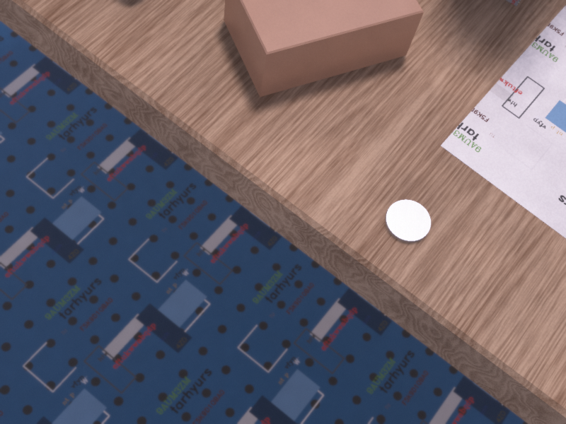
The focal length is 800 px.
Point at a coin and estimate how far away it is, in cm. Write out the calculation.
Location: (407, 221)
Opposite edges: (385, 221), (430, 221)
Size in pixels = 430 − 385 = 45 px
True size ≈ 1.9 cm
Depth = focal length × true size / size in pixels = 800 × 1.9 / 45 = 33.8 cm
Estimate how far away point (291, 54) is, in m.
0.32
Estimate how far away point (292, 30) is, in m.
0.32
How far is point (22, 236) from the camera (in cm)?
113.9
